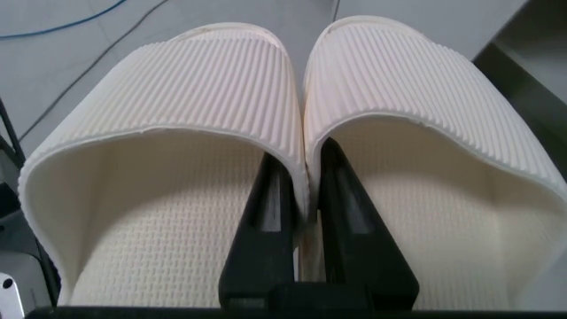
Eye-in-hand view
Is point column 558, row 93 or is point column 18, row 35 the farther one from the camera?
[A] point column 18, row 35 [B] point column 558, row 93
[A] point column 18, row 35
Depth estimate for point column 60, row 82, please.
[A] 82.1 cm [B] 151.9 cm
[A] 82.1 cm
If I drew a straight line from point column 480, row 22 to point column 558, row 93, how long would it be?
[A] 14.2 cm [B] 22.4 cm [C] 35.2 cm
[A] 14.2 cm
